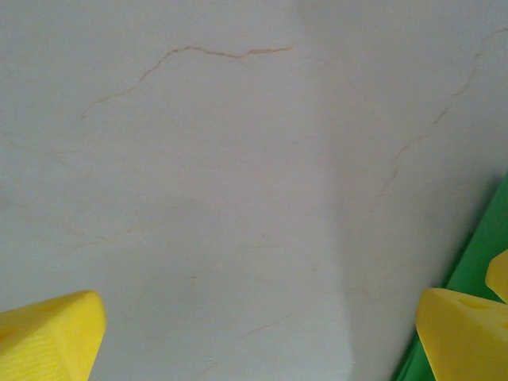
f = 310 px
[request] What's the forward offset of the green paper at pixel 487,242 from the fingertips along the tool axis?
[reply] Approximately 10.5 cm
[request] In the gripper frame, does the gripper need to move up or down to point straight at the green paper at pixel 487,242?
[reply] Down
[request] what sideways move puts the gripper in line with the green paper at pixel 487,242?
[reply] 15.6 cm right
